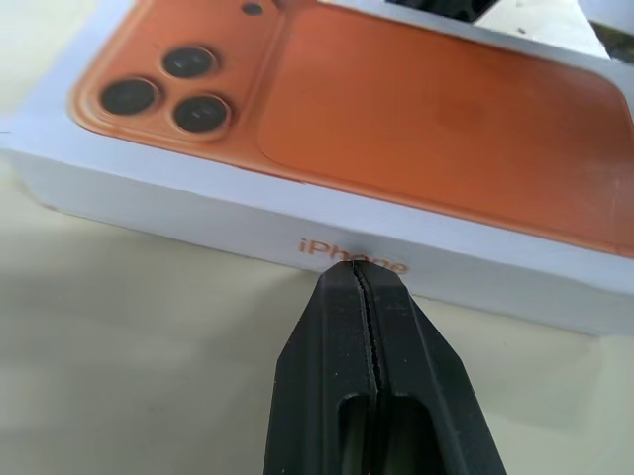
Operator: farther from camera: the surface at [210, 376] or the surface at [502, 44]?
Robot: surface at [502, 44]
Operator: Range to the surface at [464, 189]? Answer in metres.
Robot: 0.09
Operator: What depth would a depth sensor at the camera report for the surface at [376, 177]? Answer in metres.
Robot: 0.09
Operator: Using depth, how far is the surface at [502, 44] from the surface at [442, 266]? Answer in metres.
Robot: 0.09
